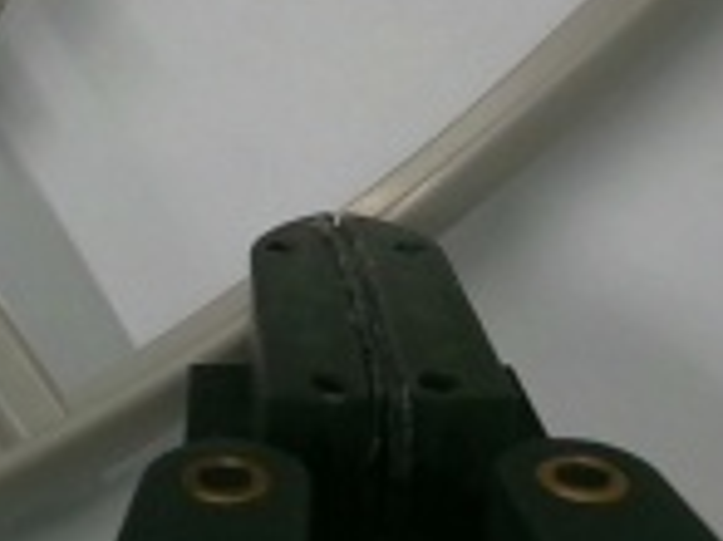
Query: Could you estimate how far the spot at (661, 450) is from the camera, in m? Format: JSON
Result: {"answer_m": 0.110}
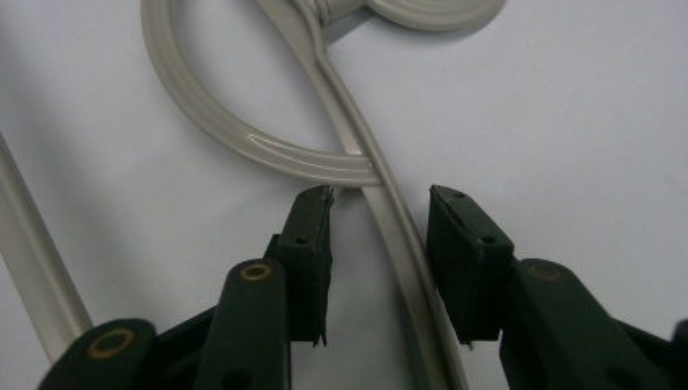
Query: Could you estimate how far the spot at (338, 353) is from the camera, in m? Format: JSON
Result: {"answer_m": 0.099}
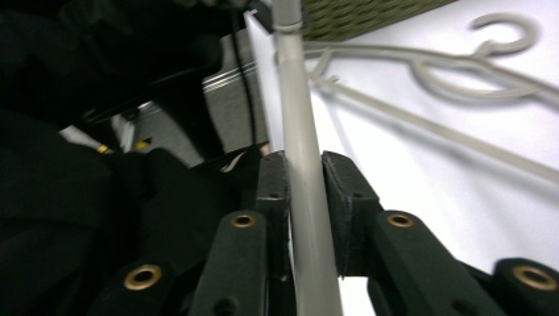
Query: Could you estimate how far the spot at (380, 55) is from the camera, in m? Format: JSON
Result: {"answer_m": 0.349}
